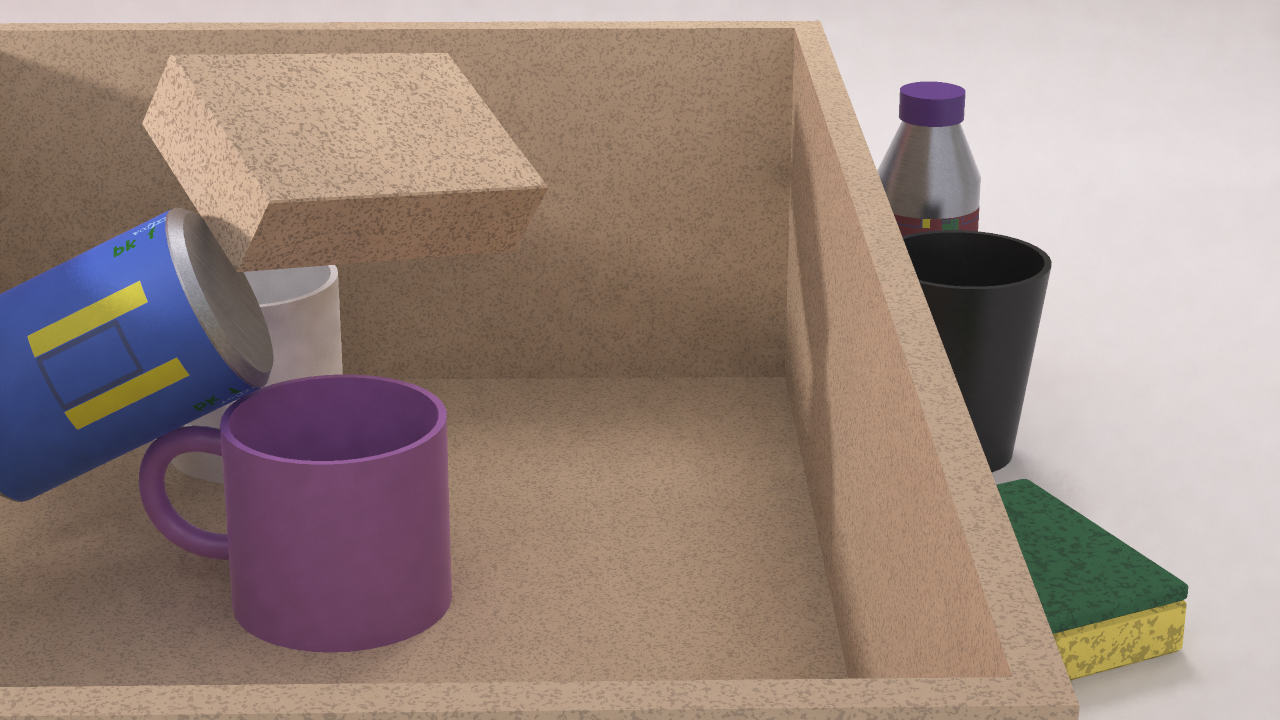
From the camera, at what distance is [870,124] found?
5.010 feet

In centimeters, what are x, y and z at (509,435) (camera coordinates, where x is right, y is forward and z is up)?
(-5.8, 107.4, -3.3)

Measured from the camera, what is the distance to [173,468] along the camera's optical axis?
3.413 feet

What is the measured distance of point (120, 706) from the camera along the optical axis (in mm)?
529

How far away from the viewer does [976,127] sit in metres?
1.52

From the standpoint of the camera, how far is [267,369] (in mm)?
906

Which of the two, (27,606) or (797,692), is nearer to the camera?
(797,692)

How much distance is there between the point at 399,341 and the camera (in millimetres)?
1126

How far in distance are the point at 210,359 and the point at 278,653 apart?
0.11 meters

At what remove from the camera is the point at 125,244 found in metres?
0.89

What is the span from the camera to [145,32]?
3.502 feet

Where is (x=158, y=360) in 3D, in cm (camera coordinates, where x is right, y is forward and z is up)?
(-17.3, 87.3, 0.0)

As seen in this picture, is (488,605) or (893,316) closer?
(893,316)

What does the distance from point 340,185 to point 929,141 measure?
1.037 ft

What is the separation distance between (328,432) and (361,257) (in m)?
0.07

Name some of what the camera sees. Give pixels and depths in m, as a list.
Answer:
- mug (324, 519): 0.872 m

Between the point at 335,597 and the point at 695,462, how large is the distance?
0.22 meters

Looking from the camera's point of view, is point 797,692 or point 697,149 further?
point 697,149
